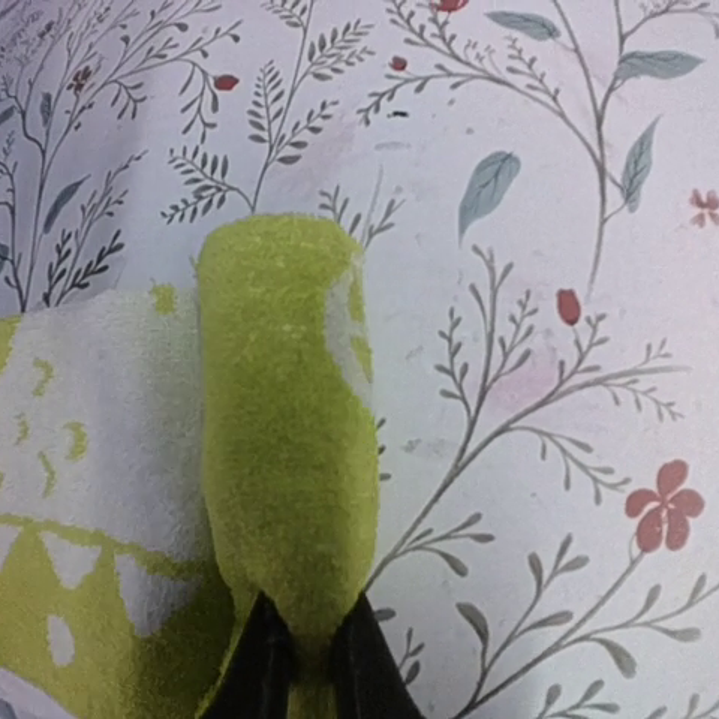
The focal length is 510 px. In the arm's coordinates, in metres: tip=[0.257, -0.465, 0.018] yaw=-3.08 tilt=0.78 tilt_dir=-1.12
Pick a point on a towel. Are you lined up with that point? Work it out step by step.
Towel: at (72, 580)
Going straight down, the gripper lands at: (333, 598)
Gap right in the image ≈ -0.066 m
Gap up in the image ≈ -0.002 m
Image right, in the arm's axes = (cos(yaw), sin(yaw)) = (cos(-3.08), sin(-3.08)) = (-0.998, -0.062)
Image up, in the arm's axes = (-sin(yaw), cos(yaw)) = (0.062, -0.998)
Move = gap right × image right + gap up × image up = -0.066 × (-0.998, -0.062) + (-0.002) × (0.062, -0.998) = (0.066, 0.006) m
New position = tip + move = (0.257, -0.465) + (0.066, 0.006) = (0.323, -0.459) m
Length of the move = √(0.066² + 0.006²) = 0.066 m
Lined up (within 0.02 m)? 0.066 ≥ 0.02, so no
